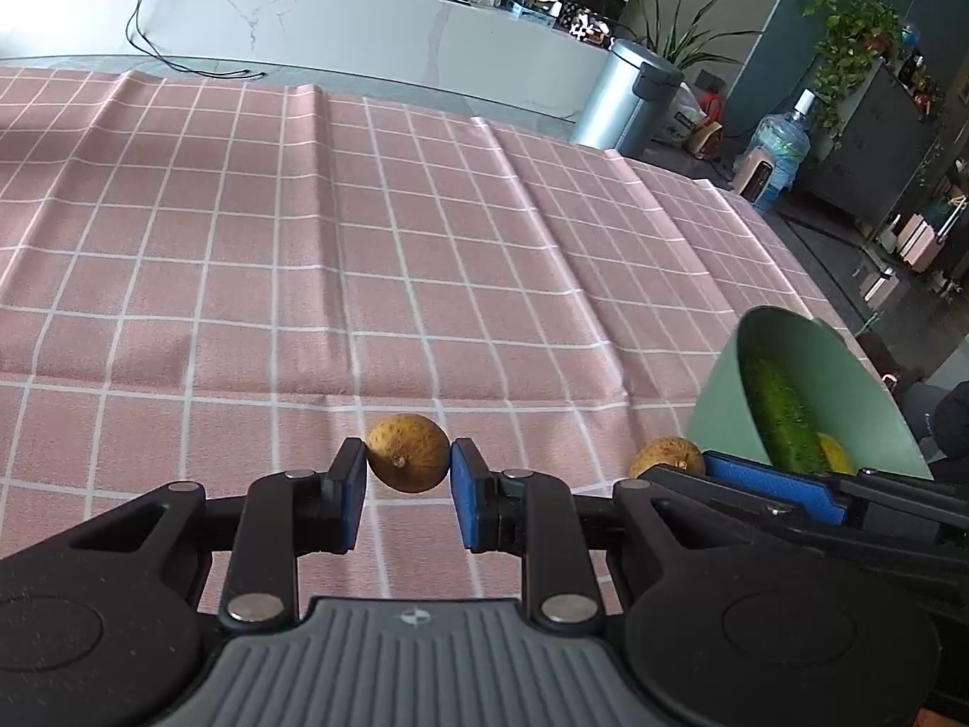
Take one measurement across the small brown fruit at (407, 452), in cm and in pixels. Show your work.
Physical size ≈ 2.2 cm
Opposite edges: (407, 414), (407, 493)
Size in pixels = 493 - 414 = 79 px
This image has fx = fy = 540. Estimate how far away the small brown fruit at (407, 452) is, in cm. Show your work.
Depth = focal length * physical size / size in pixels = 540 * 2.2 / 79 = 15.0 cm
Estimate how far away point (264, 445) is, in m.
0.213
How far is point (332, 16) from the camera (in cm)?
137.6
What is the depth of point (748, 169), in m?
1.823
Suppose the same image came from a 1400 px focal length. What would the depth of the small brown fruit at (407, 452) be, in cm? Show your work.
Depth = focal length * physical size / size in pixels = 1400 * 2.2 / 79 = 39.0 cm
